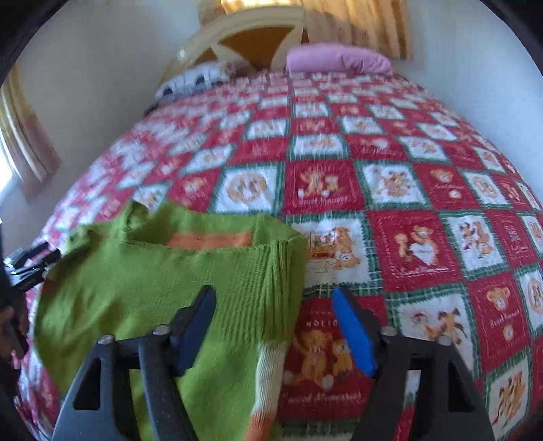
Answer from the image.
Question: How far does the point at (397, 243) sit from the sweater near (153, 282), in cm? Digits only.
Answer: 23.9

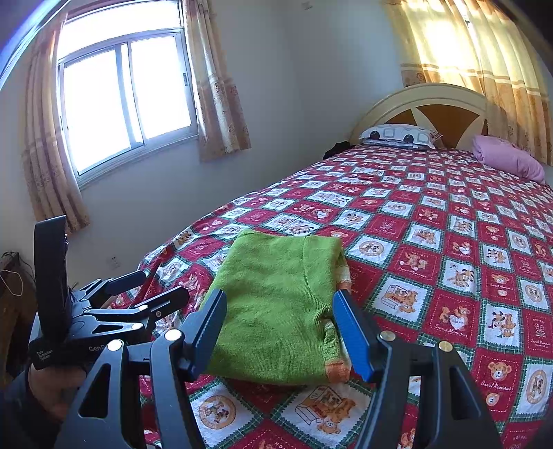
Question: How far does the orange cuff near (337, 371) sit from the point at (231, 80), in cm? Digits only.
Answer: 173.7

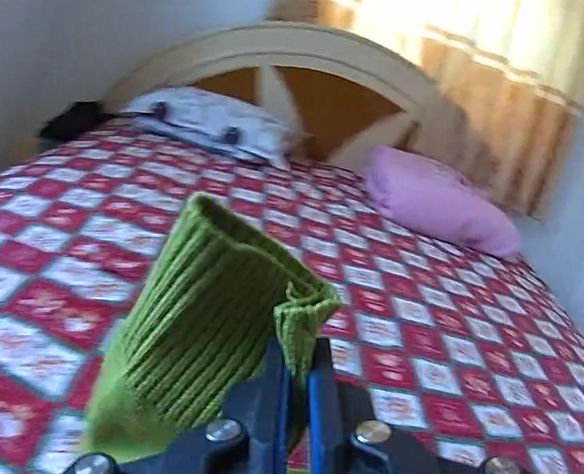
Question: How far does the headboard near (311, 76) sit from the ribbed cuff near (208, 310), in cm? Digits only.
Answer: 165.8

